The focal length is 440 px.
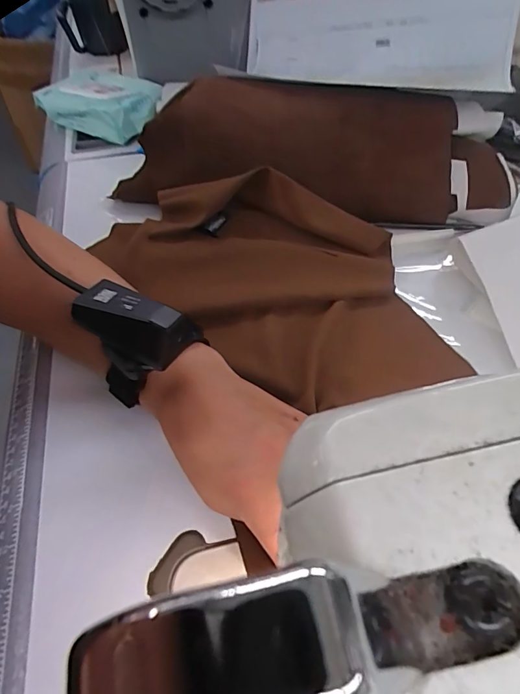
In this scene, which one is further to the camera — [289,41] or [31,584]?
[289,41]

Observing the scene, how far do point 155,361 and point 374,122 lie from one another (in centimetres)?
32.7

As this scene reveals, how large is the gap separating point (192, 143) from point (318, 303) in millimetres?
219

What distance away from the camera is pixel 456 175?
432mm

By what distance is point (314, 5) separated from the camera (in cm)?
52.5

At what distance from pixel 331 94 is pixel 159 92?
0.738ft

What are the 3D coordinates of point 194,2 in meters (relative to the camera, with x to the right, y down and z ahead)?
(-0.077, -0.401, 0.515)

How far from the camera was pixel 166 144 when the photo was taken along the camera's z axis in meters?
0.449

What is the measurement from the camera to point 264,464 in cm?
23.8

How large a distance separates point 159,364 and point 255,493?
92 mm

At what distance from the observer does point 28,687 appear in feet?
0.746

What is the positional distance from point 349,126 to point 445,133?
0.098 meters

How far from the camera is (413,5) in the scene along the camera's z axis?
49.0 centimetres

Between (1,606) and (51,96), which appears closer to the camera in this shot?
(1,606)

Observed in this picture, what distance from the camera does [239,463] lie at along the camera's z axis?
0.237 meters

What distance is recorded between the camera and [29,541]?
27.0 centimetres

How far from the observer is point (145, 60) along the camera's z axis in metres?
0.568

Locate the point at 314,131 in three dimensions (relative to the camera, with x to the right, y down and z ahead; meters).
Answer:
(0.055, -0.217, 0.445)

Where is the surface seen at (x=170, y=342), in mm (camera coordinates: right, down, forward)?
(-50, -3, 250)

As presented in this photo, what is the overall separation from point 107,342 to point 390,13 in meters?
0.504

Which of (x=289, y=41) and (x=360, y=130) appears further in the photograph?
(x=289, y=41)

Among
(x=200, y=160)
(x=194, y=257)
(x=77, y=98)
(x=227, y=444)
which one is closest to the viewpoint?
(x=227, y=444)

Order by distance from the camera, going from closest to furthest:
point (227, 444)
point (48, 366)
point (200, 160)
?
point (227, 444) < point (48, 366) < point (200, 160)
